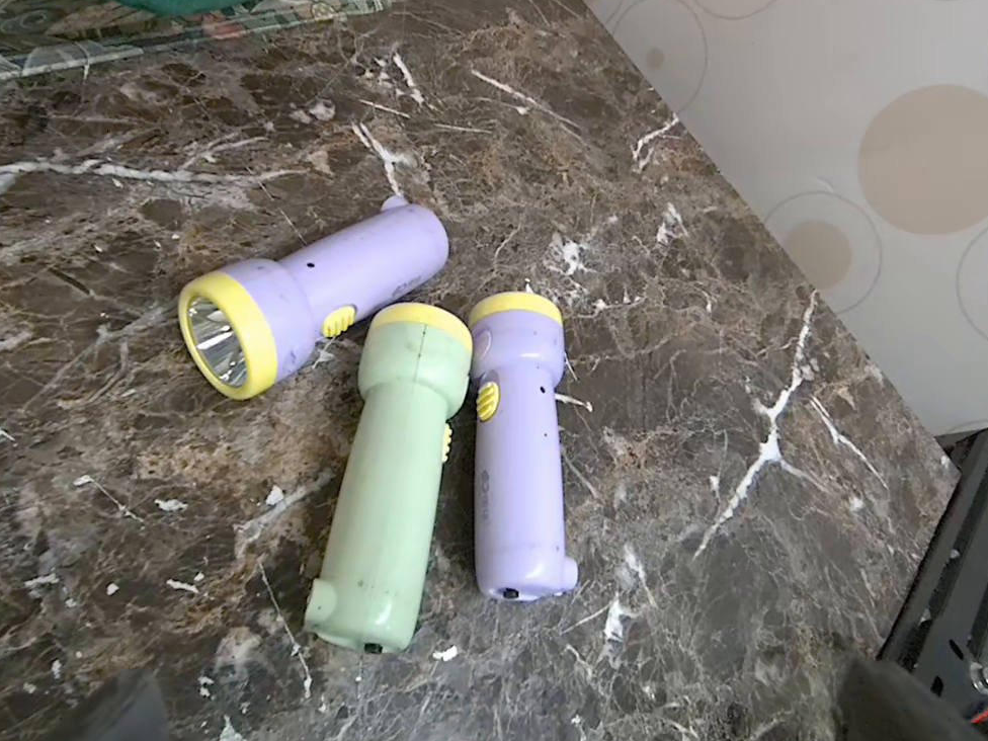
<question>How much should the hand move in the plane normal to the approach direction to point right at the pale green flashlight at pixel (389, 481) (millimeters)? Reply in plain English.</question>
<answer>In the tool frame, pointing the fingers straight at the pale green flashlight at pixel (389, 481) calls for a shift of 40 mm to the left and 73 mm down.</answer>
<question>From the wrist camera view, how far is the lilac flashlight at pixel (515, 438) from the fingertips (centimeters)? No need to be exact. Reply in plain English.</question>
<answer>The separation between the fingertips and the lilac flashlight at pixel (515, 438) measures 19 cm.</answer>
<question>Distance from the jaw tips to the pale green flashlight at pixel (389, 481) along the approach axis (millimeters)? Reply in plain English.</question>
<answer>The approach depth from the fingertips to the pale green flashlight at pixel (389, 481) is about 134 mm.</answer>
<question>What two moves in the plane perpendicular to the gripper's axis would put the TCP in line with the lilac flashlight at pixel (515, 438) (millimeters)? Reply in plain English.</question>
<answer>Aligning the claw with the lilac flashlight at pixel (515, 438) in the end effector's frame takes 6 mm to the right and 80 mm down.</answer>
